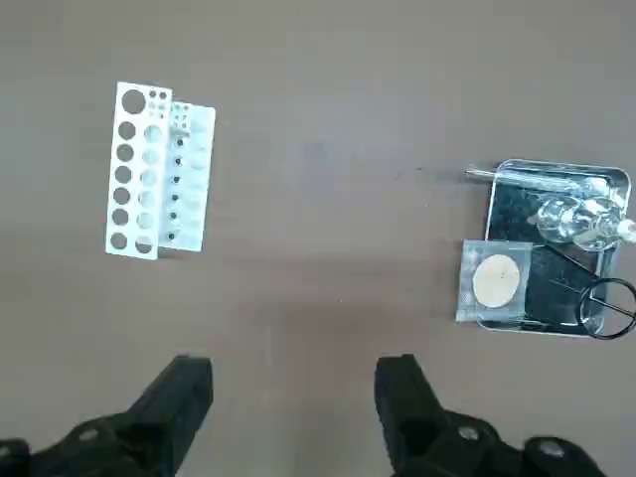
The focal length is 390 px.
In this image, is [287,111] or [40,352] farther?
[40,352]

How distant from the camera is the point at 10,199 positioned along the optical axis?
0.597 m

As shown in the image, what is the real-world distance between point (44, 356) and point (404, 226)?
0.629m

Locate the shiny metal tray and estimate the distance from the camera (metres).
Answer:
(556, 166), 0.579 metres

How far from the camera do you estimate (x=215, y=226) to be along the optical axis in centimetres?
60.1

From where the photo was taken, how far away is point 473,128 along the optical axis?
57.6 cm

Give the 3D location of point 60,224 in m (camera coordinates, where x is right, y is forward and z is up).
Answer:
(-0.412, 0.602, 0.029)

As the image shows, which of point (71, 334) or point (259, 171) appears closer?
point (259, 171)

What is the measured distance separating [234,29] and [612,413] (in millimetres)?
864

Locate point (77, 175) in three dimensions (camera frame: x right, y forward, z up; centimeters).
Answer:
(-37.9, 59.2, 10.4)

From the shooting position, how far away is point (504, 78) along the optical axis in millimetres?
566

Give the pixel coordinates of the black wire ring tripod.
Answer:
(606, 307)

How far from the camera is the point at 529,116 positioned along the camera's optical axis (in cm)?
57.3

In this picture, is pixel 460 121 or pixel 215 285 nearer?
pixel 460 121

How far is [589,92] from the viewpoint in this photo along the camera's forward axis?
56.7 cm

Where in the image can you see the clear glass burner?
(581, 217)

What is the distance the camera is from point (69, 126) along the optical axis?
0.582m

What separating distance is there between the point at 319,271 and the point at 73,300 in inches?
15.89

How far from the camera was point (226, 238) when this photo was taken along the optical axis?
60.4 cm

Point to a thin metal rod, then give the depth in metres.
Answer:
(527, 177), 0.584 metres

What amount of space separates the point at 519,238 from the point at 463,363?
220 mm
